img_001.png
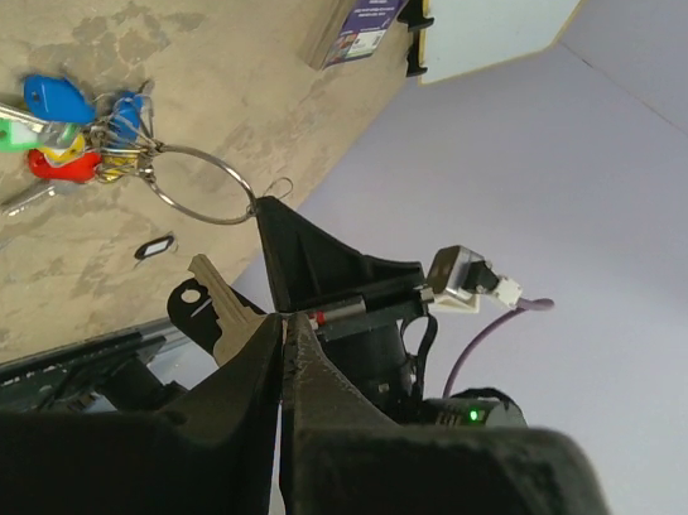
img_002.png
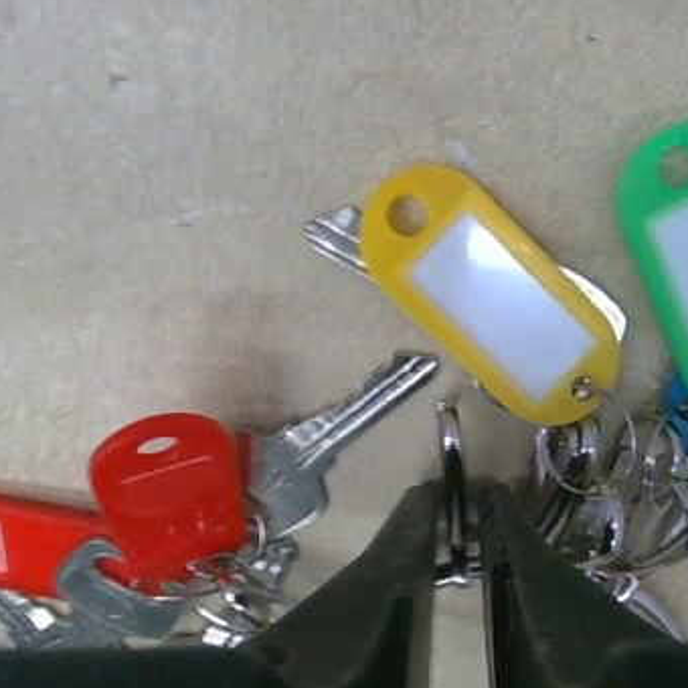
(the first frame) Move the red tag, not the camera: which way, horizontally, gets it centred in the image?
right
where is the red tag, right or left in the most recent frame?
left
